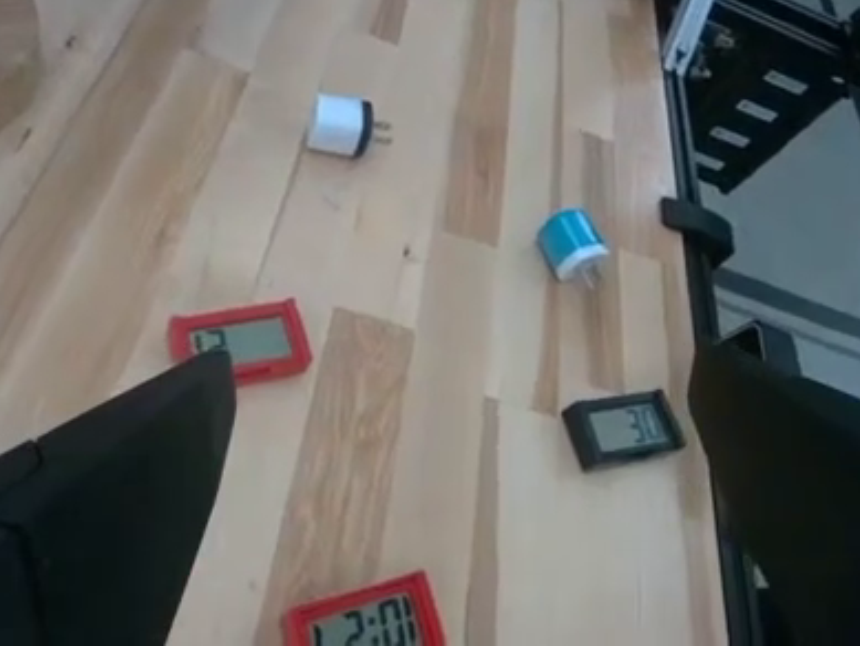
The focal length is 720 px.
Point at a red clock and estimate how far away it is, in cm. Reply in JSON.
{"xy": [381, 613], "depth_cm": 30.1}
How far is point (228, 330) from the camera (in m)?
0.35
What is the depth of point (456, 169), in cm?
47.9
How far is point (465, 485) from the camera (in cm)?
35.8
